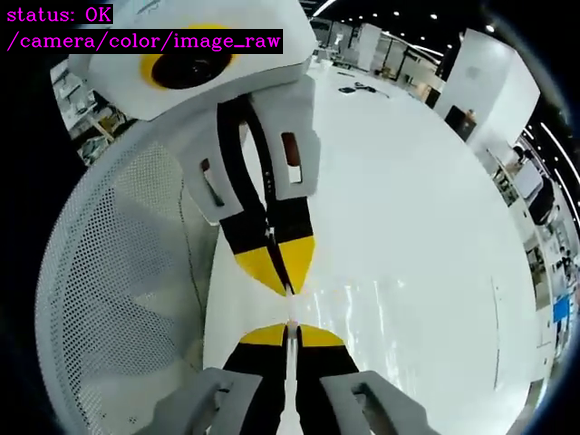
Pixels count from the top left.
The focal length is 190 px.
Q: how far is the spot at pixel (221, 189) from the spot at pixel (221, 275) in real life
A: ~14.7 centimetres.
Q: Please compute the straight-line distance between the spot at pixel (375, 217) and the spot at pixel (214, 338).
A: ~28.3 centimetres.
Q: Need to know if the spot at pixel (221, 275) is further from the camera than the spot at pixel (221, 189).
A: Yes.
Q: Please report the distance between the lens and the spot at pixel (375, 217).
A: ~28.4 centimetres.
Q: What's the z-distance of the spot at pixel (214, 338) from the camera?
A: ~17.4 centimetres.
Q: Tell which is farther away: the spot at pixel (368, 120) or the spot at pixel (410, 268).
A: The spot at pixel (368, 120).
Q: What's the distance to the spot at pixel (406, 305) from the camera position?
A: ~21.6 centimetres.
